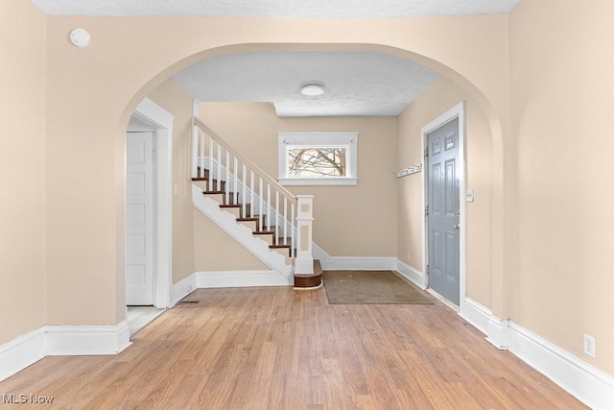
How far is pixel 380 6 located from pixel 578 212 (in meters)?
1.88

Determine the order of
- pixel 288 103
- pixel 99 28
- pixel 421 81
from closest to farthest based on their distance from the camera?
pixel 99 28
pixel 421 81
pixel 288 103

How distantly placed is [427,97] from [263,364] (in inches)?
148

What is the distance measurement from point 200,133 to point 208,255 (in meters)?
1.78

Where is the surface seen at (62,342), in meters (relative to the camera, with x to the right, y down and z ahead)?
(-1.84, 1.04, 2.60)

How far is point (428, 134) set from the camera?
4535mm

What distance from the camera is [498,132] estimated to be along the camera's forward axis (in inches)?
106

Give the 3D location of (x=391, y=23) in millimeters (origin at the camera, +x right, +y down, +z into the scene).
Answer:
(655, -1399, 2658)

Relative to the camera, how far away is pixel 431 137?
444cm

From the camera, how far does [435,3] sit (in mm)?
2480

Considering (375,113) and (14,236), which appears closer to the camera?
(14,236)

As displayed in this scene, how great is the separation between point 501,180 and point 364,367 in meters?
1.74

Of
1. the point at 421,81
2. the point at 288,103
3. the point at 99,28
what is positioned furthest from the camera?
the point at 288,103

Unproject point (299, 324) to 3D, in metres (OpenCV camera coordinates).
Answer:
(-0.07, 1.12, 3.24)

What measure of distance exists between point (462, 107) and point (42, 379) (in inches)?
160

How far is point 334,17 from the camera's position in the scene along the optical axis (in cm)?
263

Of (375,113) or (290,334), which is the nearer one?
(290,334)

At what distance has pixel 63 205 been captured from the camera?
2.62m

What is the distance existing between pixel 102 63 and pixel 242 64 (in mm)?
1427

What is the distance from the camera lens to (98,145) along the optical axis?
8.61ft

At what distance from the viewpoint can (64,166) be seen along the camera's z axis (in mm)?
2615

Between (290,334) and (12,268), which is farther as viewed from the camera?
(290,334)

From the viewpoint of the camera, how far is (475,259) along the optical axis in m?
3.25
